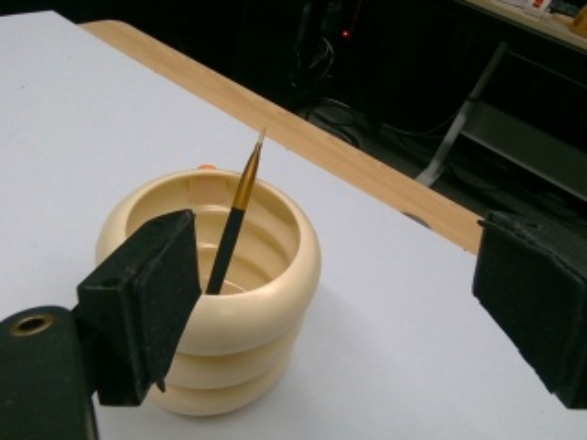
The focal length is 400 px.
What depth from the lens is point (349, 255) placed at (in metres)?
0.326

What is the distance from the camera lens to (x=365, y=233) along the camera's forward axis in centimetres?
34.8

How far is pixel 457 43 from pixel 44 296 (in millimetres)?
1841

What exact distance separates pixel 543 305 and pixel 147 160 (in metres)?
0.347

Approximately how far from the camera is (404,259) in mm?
335

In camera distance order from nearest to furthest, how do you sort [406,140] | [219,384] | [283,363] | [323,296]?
[219,384]
[283,363]
[323,296]
[406,140]

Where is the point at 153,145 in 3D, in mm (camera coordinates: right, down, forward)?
(-133, -70, 381)

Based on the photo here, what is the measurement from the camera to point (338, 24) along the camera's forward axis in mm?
1823

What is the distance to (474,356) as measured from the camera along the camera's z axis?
0.914 ft

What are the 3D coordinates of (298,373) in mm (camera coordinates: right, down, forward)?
(3, 94, 244)

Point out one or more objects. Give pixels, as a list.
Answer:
- holder (211, 294)

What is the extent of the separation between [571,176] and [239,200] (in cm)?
160.0

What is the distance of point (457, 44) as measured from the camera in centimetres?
167.3

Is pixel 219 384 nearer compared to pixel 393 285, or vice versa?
pixel 219 384

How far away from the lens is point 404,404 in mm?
243

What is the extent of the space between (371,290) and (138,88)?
338mm

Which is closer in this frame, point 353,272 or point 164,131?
point 353,272

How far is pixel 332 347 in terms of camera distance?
0.262 meters
